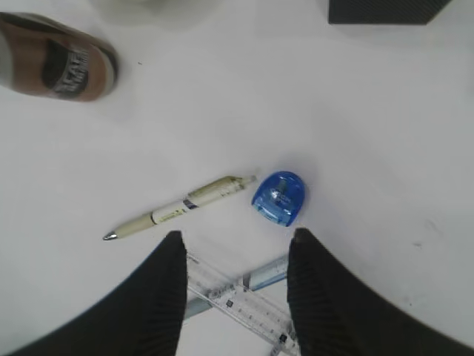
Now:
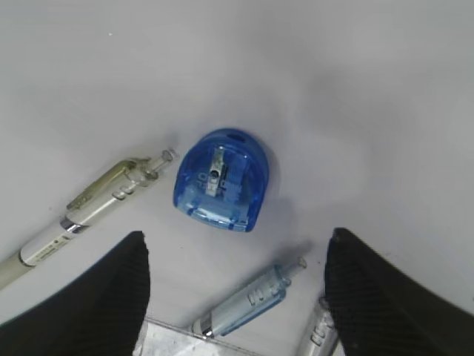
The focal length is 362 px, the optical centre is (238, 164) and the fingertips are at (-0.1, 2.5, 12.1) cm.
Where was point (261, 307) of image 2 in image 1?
[282, 275]
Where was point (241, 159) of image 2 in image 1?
[293, 186]
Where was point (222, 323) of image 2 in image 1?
[256, 282]
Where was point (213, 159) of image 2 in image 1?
[280, 183]
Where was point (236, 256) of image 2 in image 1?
[274, 243]
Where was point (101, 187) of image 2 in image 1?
[211, 187]
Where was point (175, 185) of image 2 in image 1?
[255, 193]
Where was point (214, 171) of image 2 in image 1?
[277, 190]
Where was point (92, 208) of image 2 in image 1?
[204, 197]
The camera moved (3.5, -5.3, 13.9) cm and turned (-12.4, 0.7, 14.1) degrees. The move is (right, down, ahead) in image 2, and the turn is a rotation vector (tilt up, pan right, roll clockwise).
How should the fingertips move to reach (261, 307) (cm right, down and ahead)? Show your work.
Same point in image 1: (282, 275)
Lens distortion: small
Without the rotation = (282, 275) rotated by (12.4, -0.7, -14.1) degrees = (291, 181)
Disparity in y = 181 - 307 = -126 px
Pixels from centre = 181 - 164 = 17 px
Depth = (focal length × move down - pixels from centre × move ahead) / disparity = (362 × (-5.3) - 17 × 13.9) / (-126) = (-1918.6 - 236.3) / (-126) = -2154.9 / (-126) = 17.1 cm
Right of the camera = (x - centre x) × depth / focal length = (261 - 238) × 17.1 / 362 = 1.1 cm
Down from the camera = (y - centre y) × depth / focal length = (307 - 164) × 17.1 / 362 = 6.8 cm
From the fingertips = (right, down, depth) - fingertips = (1.1, 6.8, 17.1) - (-0.1, 2.5, 12.1) = (1.2, 4.3, 5.0) cm
Is that point where the fingertips would close? no
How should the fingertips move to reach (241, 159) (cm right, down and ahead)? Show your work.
Same point in image 1: (293, 186)
Lens distortion: small
Without the rotation = (293, 186) rotated by (12.4, -0.7, -14.1) degrees = (283, 94)
Disparity in y = 94 - 159 = -65 px
Pixels from centre = 94 - 164 = -70 px
Depth = (focal length × move down - pixels from centre × move ahead) / disparity = (362 × (-5.3) - (-70) × 13.9) / (-65) = (-1918.6 - (-973)) / (-65) = -945.6 / (-65) = 14.5 cm
Right of the camera = (x - centre x) × depth / focal length = (241 - 238) × 14.5 / 362 = 0.1 cm
Down from the camera = (y - centre y) × depth / focal length = (159 - 164) × 14.5 / 362 = -0.2 cm
From the fingertips = (right, down, depth) - fingertips = (0.1, -0.2, 14.5) - (-0.1, 2.5, 12.1) = (0.2, -2.7, 2.4) cm
Is that point where the fingertips would close? no
